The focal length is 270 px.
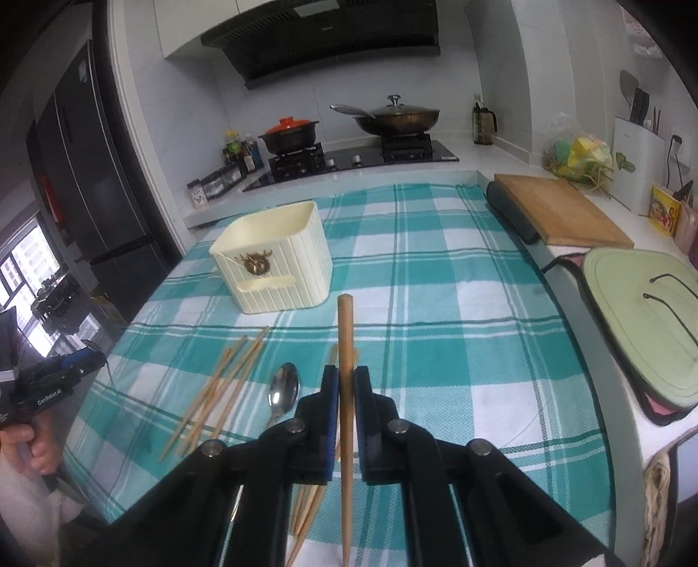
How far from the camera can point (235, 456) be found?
0.211 ft

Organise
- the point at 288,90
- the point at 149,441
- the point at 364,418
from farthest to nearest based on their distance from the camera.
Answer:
the point at 288,90 > the point at 149,441 > the point at 364,418

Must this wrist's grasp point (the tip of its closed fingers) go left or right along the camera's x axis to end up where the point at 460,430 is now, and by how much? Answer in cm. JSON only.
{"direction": "right", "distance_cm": 11.2}

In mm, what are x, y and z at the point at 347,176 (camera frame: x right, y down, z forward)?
(8, -360, 715)

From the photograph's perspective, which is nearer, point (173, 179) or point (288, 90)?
point (173, 179)

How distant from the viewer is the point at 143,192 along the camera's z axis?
0.71 m

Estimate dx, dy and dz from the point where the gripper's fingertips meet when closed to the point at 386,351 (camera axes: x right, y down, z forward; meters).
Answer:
(0.050, 0.024, 0.189)

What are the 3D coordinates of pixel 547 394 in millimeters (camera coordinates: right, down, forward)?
(221, 101, 217)

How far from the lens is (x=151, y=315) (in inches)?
19.30

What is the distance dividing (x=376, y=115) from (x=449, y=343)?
0.75 m

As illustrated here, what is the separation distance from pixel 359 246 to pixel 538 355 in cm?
36.6

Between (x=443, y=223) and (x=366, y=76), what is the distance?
36.04 inches

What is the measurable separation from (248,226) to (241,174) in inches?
32.55

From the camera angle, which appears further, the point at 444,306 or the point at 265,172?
the point at 265,172

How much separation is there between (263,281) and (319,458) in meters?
0.34

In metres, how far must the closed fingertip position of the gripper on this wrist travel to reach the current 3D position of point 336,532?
0.17

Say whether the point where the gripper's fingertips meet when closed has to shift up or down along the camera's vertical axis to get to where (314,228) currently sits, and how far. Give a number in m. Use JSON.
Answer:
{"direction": "up", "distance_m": 0.141}

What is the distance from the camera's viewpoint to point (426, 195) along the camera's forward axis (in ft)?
2.10

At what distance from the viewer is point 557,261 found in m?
0.28

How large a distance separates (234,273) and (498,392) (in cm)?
37.5

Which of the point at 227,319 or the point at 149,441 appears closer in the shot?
the point at 149,441

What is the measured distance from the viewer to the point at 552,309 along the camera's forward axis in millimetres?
295

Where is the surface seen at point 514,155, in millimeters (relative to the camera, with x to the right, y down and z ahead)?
(600, -518, 701)

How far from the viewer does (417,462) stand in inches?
2.44

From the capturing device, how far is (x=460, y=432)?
22.2 cm

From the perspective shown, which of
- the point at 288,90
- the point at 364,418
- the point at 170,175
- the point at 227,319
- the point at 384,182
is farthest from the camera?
the point at 288,90

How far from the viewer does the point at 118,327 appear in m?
1.60
